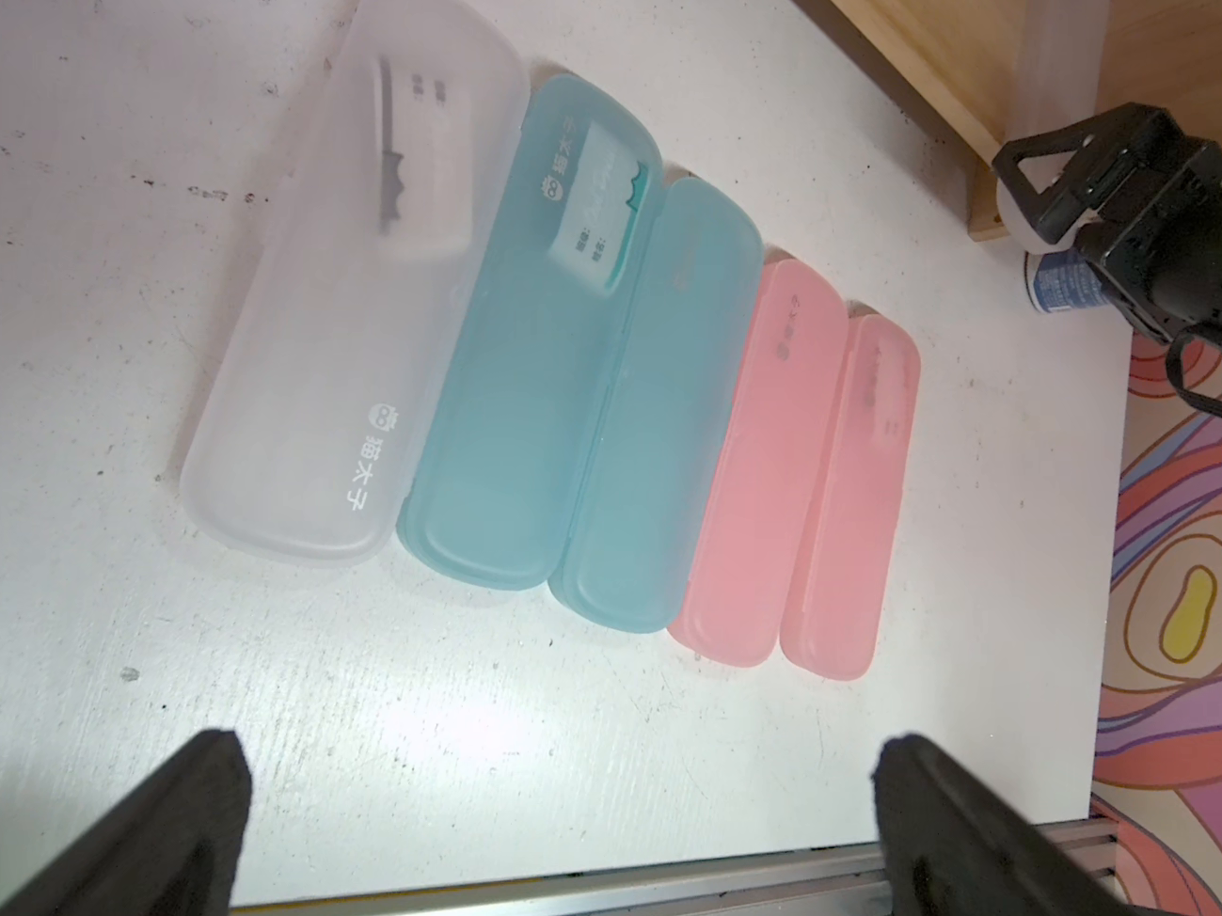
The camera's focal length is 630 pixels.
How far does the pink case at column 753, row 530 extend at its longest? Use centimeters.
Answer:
About 22 cm, I think.
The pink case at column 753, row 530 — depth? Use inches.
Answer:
About 14 in.
